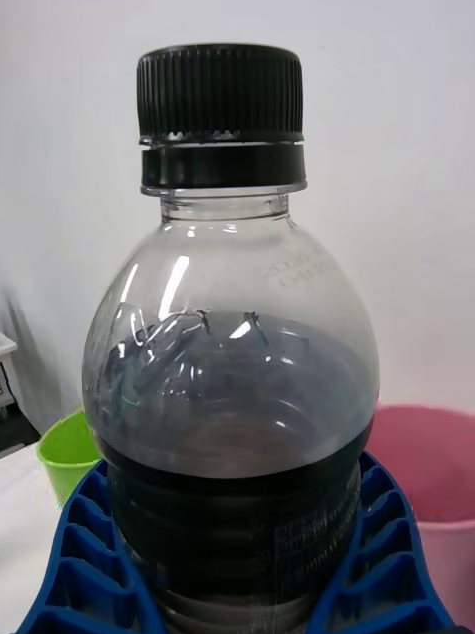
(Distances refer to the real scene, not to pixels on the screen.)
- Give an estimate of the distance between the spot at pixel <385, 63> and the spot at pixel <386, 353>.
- Just about 28.4 centimeters.
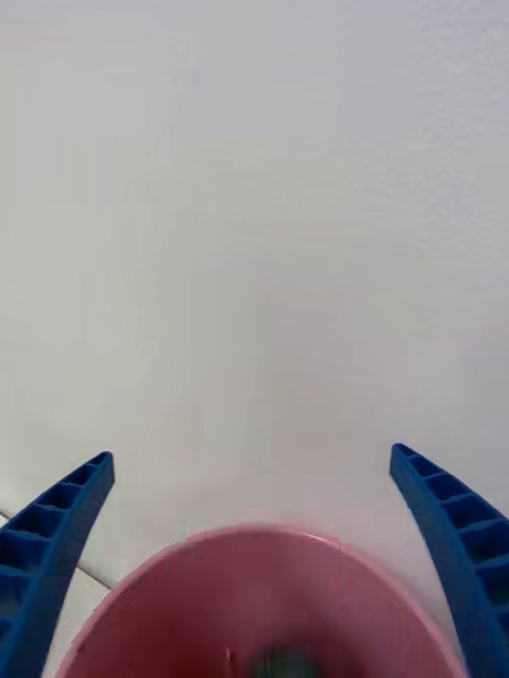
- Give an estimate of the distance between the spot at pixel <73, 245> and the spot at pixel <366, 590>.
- Just about 27.1 centimeters.
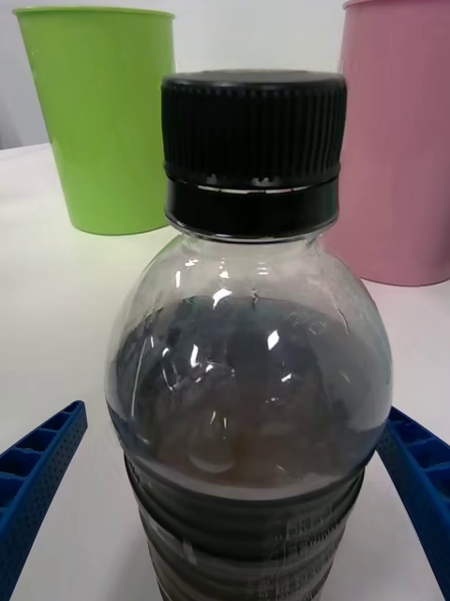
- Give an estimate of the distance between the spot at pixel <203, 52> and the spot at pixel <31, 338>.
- Just about 53.8 centimeters.
